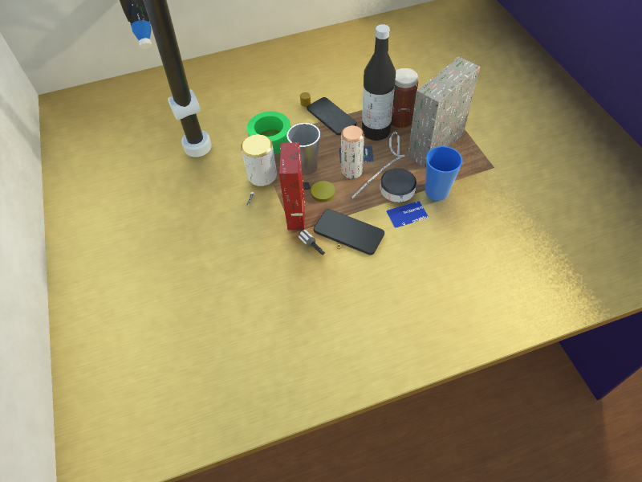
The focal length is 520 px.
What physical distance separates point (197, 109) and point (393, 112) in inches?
19.51

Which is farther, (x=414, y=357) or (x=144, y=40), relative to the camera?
(x=144, y=40)

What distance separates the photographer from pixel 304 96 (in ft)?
4.720

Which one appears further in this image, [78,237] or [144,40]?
[144,40]

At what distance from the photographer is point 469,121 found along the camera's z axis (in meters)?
1.398

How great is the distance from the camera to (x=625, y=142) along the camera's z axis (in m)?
1.333

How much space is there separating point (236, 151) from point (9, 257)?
587 millimetres

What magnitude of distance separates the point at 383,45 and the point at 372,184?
321mm

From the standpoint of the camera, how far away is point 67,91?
153.2cm

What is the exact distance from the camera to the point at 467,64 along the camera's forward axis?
3.950ft

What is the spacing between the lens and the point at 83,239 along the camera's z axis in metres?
1.224

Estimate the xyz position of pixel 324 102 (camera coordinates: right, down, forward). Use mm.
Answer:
(10, -385, 1451)

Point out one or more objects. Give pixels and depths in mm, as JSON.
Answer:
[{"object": "can", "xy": [398, 185], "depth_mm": 1235}, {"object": "bottle", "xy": [379, 89], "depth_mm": 1234}, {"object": "cap", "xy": [323, 191], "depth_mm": 1264}, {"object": "box", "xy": [442, 108], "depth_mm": 1172}]

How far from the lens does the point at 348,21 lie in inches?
66.13

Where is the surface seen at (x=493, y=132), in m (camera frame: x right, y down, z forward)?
(0.452, -0.286, 1.372)

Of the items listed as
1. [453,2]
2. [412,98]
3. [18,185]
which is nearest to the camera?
[18,185]

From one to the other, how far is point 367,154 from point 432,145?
173 millimetres

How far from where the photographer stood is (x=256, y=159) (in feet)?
3.978
